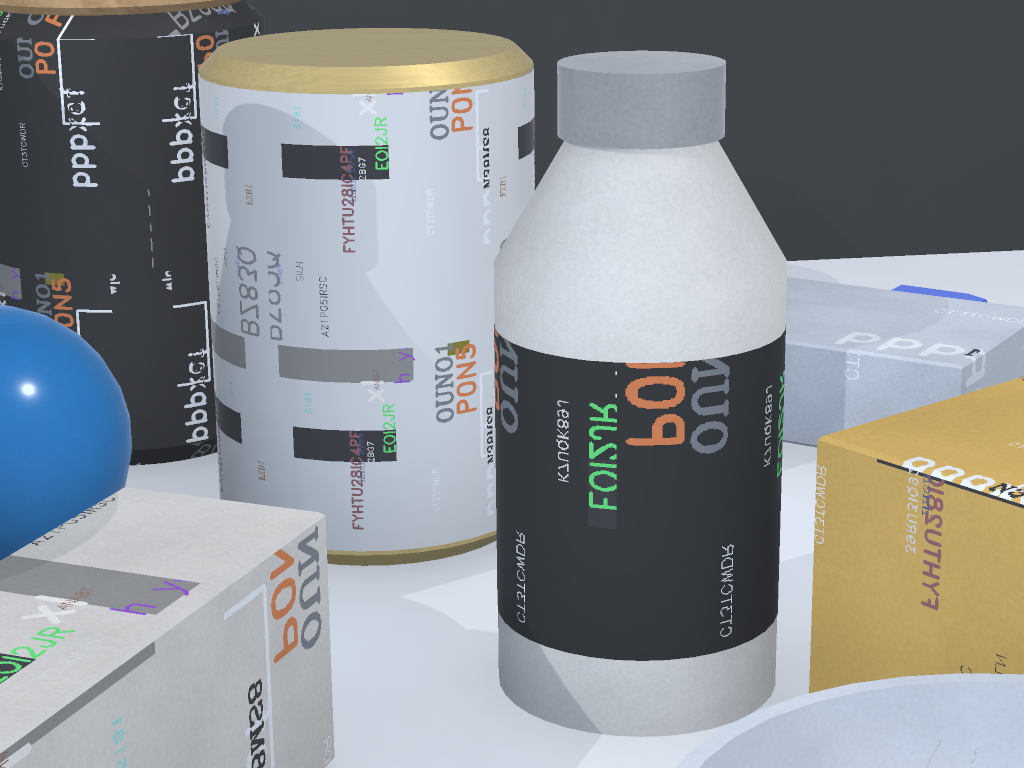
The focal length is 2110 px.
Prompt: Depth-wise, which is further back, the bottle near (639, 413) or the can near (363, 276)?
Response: the can

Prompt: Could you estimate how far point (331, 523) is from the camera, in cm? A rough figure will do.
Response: 46 cm

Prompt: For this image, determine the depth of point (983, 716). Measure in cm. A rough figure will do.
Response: 32 cm

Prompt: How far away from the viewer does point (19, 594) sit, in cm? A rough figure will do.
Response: 33 cm

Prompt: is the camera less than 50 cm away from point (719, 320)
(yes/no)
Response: yes

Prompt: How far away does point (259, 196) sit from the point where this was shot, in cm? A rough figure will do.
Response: 44 cm

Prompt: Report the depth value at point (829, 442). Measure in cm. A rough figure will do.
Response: 36 cm

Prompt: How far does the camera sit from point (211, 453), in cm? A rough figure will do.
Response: 54 cm

